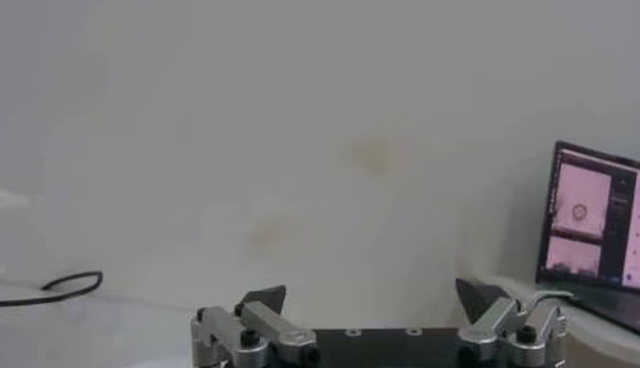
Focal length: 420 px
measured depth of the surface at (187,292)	72.2 centimeters
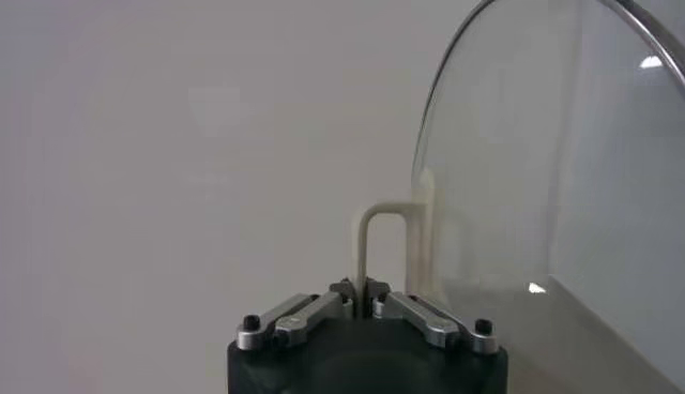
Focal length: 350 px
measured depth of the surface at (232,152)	64.8 centimeters
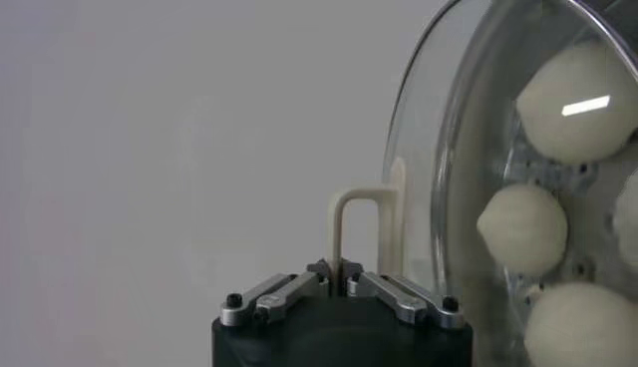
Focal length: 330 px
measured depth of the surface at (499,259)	26.2 centimeters
